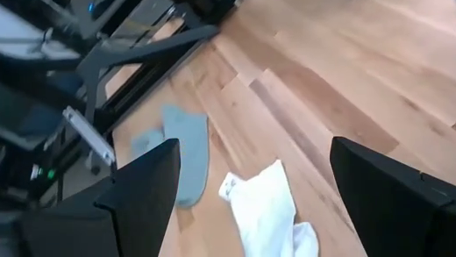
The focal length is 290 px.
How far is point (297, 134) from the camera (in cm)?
38.7
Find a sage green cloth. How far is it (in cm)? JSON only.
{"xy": [186, 152], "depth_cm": 48.4}
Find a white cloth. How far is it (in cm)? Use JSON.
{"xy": [263, 210], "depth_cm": 35.3}
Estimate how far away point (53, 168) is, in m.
0.730
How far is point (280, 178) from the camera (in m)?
0.366
